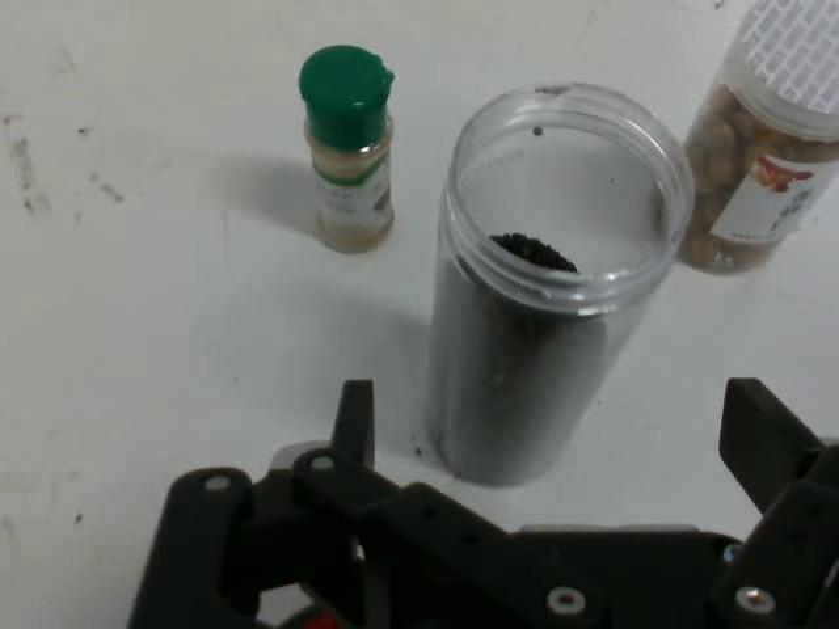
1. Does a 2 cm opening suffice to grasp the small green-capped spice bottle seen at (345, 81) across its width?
No.
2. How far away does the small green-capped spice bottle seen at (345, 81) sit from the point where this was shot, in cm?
The small green-capped spice bottle seen at (345, 81) is at a depth of 31.4 cm.
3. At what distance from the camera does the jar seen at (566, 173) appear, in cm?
The camera is separated from the jar seen at (566, 173) by 20.8 cm.
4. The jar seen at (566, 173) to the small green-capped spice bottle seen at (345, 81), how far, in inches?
As the crow flies, the jar seen at (566, 173) to the small green-capped spice bottle seen at (345, 81) is 5.4 in.
